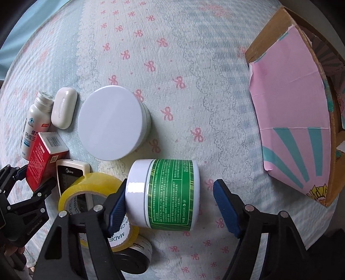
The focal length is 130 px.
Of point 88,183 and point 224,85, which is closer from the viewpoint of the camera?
point 88,183

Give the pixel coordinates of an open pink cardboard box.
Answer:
(295,120)

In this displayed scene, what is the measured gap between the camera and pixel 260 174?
14.0 centimetres

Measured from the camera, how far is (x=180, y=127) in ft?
0.45

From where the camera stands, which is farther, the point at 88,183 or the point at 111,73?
the point at 111,73

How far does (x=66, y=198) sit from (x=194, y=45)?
0.23 m

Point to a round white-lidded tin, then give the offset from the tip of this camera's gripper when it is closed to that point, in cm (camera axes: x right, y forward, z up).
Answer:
(112, 125), offset (-5.2, -2.7, 5.6)

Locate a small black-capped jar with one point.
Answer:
(133, 258)

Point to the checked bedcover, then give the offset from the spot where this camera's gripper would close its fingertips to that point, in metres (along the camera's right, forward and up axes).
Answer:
(172, 53), offset (-0.001, -0.002, 0.147)

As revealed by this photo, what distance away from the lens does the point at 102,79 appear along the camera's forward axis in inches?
5.26

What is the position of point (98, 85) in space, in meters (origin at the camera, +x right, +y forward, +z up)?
(-0.093, 0.135, 0.078)

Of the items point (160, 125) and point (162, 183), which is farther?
point (160, 125)

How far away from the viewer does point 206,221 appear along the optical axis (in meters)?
0.15

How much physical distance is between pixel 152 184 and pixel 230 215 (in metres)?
0.06

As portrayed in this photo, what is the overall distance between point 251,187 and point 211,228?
0.07 meters

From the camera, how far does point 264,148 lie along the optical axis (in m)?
0.13

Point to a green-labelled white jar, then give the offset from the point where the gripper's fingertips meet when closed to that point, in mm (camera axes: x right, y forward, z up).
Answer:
(165, 194), offset (-6, -41, 4)

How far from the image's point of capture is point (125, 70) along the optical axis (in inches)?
5.18

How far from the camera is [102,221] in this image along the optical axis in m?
0.06

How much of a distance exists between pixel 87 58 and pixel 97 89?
0.06m

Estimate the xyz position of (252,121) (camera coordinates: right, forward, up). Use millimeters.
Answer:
(95, 135, 30)

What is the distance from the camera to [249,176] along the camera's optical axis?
0.14 meters
